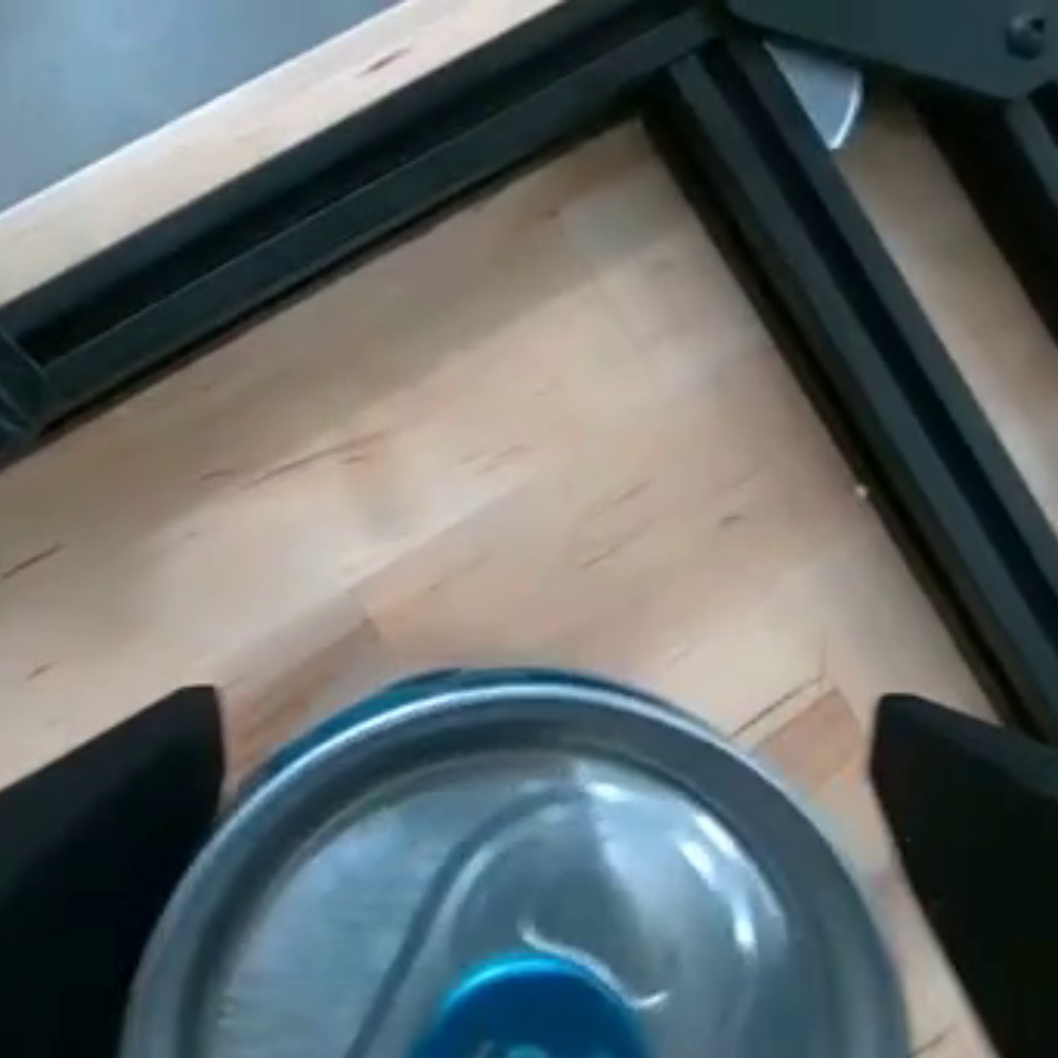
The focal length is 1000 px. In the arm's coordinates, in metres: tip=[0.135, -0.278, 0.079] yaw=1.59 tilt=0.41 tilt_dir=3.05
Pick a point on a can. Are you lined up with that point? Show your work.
Can: pixel (518, 914)
Where the gripper would land: (576, 728)
Gap right in the image ≈ -0.010 m
Gap up in the image ≈ -0.008 m
Image right, in the arm's axes = (cos(yaw), sin(yaw)) = (cos(1.59), sin(1.59)) = (-0.019, 1.000)
Image up, in the arm's axes = (-sin(yaw), cos(yaw)) = (-1.000, -0.019)
Move = gap right × image right + gap up × image up = -0.010 × (-0.019, 1.000) + (-0.008) × (-1.000, -0.019) = (0.008, -0.010) m
New position = tip + move = (0.135, -0.278) + (0.008, -0.010) = (0.143, -0.288) m
Distance to move = √(0.008² + (-0.010)²) = 0.013 m
Lined up (within 0.02 m)? 0.013 < 0.02, so yes
